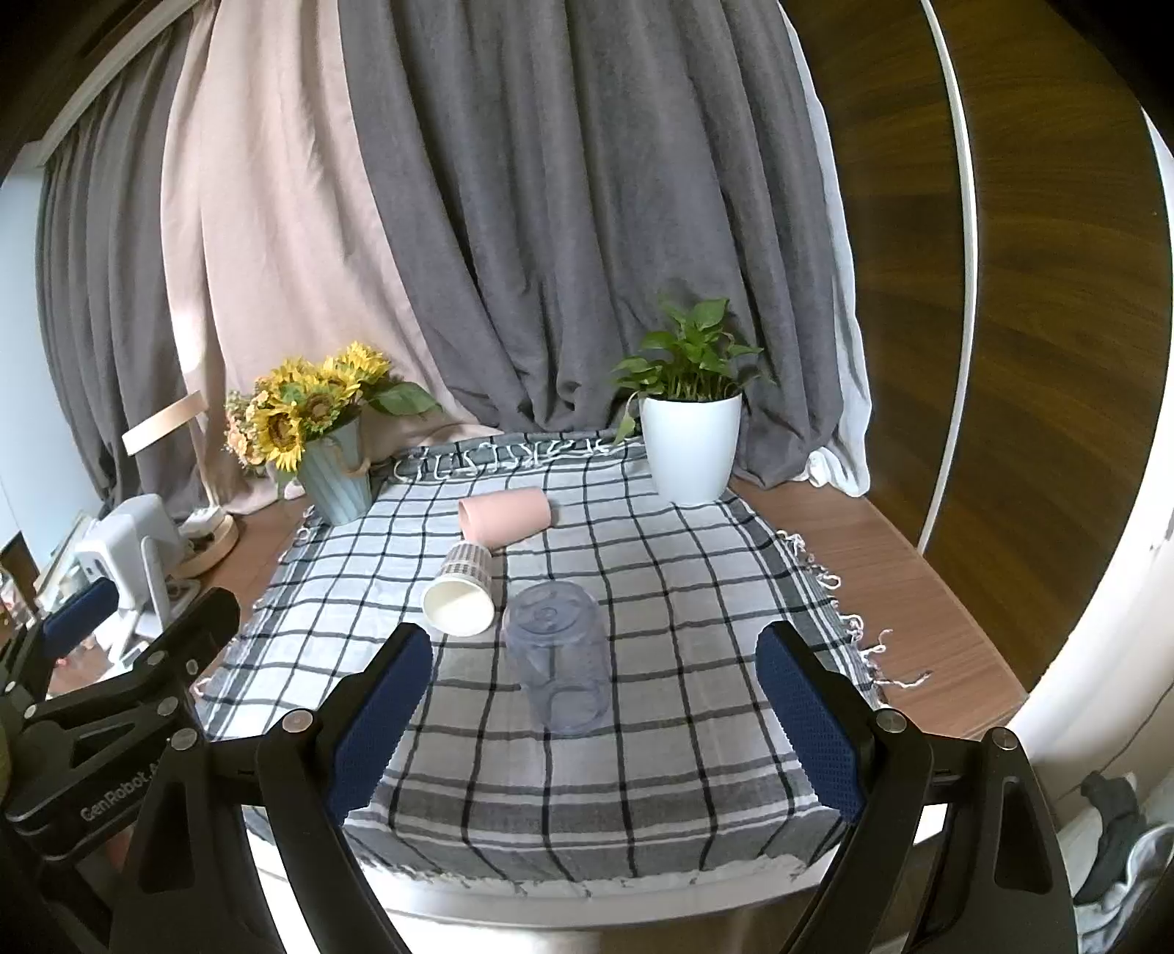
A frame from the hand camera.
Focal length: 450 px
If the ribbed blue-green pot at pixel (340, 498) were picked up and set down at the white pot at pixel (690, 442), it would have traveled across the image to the right.
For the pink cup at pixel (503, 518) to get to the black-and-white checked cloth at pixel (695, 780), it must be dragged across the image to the right.
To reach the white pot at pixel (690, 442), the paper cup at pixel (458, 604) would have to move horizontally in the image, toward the right.
